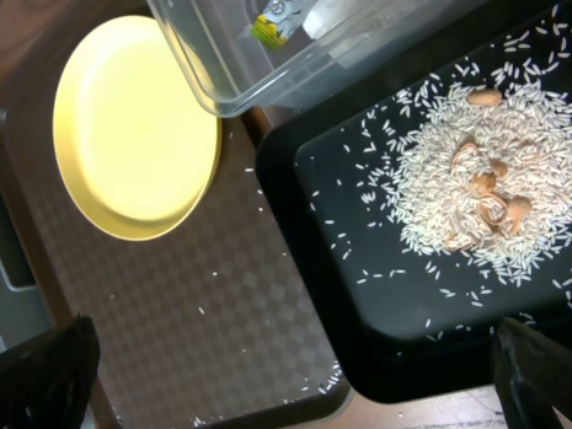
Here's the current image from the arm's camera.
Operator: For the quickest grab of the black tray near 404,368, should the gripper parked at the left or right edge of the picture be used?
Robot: right
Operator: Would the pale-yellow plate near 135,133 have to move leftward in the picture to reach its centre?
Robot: no
